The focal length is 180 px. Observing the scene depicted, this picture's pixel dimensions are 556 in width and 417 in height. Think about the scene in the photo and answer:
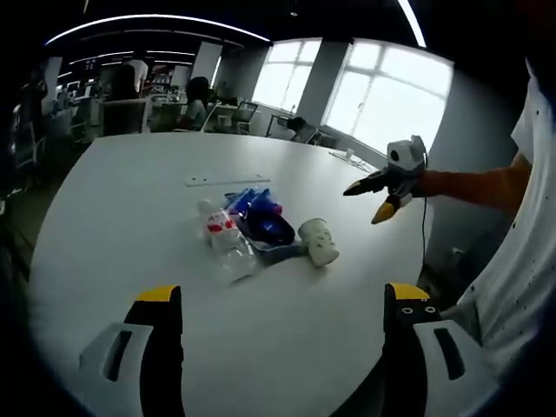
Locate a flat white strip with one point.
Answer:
[219, 181]

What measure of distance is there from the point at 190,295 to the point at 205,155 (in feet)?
1.874

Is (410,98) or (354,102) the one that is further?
(354,102)

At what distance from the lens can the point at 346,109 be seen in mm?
2447

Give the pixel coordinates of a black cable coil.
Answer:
(271, 230)

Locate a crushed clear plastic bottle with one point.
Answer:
[228, 243]

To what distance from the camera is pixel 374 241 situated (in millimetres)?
504

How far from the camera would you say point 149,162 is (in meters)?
0.491

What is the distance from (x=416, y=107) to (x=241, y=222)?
8.555 feet

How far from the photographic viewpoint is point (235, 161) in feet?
2.278

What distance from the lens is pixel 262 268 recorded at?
1.029 feet

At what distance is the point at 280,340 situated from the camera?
0.206 m

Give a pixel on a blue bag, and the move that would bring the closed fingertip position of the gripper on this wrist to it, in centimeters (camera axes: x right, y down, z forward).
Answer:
[261,208], offset (-4.6, -4.7, 28.3)

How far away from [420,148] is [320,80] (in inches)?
123.20

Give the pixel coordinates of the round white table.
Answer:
(130, 226)

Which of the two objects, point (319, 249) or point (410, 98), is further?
point (410, 98)

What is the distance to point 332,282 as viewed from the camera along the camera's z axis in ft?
1.072

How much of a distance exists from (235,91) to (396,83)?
4444mm

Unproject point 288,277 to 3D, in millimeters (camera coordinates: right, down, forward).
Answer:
(11, 125, 311)

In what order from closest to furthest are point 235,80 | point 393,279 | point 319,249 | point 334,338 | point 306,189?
point 334,338
point 319,249
point 393,279
point 306,189
point 235,80

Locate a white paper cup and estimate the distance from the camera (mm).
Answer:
[320,241], 343 mm

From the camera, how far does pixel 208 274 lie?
0.265 m

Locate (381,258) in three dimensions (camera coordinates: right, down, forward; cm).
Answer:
(27.4, 14.1, 44.2)
